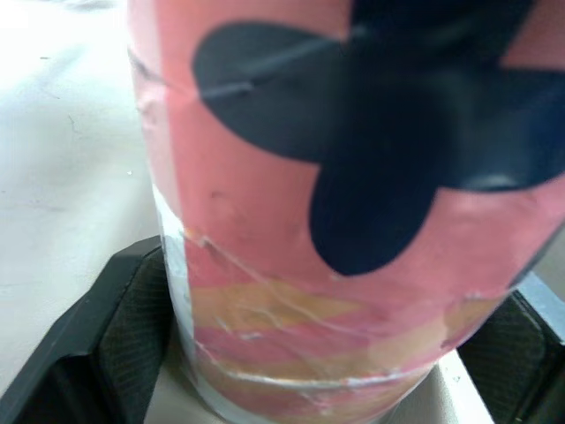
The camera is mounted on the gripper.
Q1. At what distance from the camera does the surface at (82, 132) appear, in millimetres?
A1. 150 millimetres

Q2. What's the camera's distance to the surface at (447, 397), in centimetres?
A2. 8.0 centimetres

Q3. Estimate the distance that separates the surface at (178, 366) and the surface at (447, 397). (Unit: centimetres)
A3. 6.3 centimetres

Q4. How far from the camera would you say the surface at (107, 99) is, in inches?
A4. 6.7 inches

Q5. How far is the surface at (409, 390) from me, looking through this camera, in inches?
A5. 2.7 inches

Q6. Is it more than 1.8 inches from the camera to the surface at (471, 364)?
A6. yes

